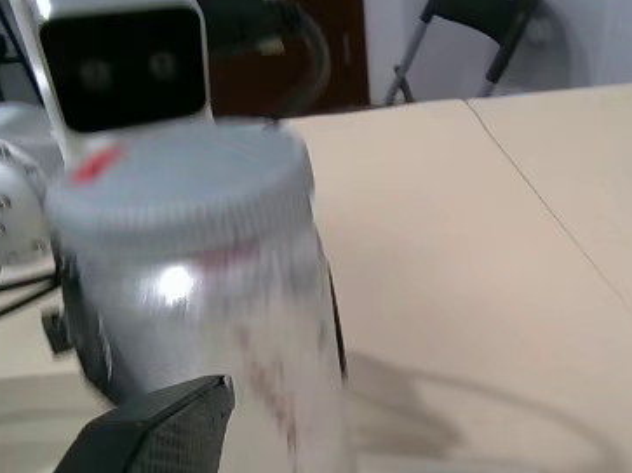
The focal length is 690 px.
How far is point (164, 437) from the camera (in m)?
0.079
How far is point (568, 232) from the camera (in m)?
0.498
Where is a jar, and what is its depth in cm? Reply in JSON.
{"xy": [185, 230], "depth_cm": 12.2}
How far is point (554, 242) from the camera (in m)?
0.487
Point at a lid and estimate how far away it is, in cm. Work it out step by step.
Position in the image: (188, 186)
Endpoints: (48, 211), (310, 167)
Apparent span = √((310 − 48)² + (211 − 167)²) = 266 px
Real span ≈ 4.9 cm
Depth = focal length × real span / apparent span = 690 × 4.9 / 266 = 12.7 cm
